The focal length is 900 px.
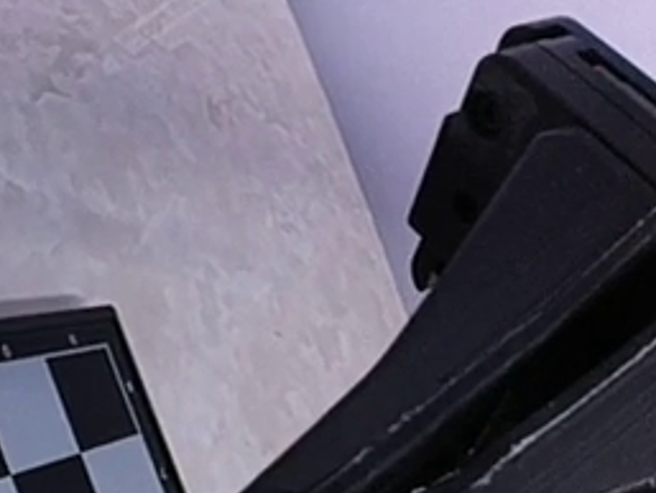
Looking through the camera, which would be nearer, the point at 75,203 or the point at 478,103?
the point at 478,103

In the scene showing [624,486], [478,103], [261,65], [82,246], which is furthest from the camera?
[261,65]

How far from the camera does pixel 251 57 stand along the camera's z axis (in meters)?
0.577

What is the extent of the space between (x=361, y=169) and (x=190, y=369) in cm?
39.2

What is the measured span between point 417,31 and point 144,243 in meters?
0.421

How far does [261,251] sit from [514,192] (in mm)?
356

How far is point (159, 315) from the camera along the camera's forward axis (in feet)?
1.190

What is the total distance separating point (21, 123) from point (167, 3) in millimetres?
192

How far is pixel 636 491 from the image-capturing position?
0.305ft

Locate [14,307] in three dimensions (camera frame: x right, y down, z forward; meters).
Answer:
(-0.105, 0.020, 0.291)

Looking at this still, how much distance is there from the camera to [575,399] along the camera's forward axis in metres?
0.097

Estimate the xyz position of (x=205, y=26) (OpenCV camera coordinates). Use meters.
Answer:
(-0.071, -0.134, 0.534)

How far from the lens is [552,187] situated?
11.6 centimetres

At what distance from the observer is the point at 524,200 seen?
11.5cm

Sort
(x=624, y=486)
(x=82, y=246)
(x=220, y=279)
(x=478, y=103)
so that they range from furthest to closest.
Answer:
(x=220, y=279), (x=82, y=246), (x=478, y=103), (x=624, y=486)

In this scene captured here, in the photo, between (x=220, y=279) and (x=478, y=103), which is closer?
(x=478, y=103)

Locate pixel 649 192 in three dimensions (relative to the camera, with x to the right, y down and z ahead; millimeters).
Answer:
(42, -8, 114)

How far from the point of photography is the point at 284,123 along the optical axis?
573mm

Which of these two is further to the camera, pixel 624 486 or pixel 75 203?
pixel 75 203

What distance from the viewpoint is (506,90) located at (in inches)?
5.19

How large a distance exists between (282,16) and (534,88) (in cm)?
56.4

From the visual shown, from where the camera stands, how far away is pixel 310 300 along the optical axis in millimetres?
495

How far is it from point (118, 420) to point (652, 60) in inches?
19.94
